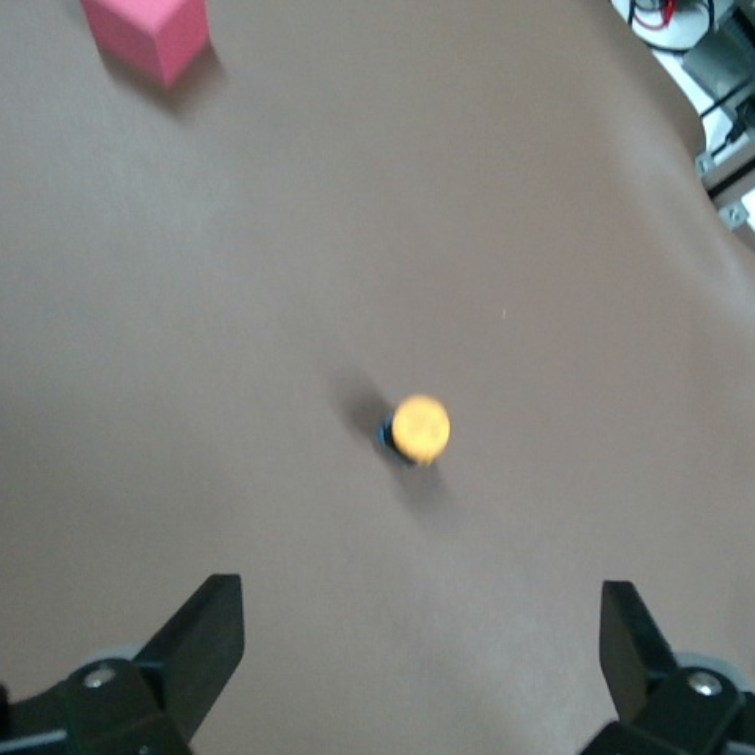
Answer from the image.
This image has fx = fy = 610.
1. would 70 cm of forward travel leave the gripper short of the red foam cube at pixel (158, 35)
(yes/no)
no
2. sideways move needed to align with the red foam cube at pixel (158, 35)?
left: 20.0 cm
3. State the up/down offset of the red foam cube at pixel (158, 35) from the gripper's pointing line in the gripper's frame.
up: 28.1 cm
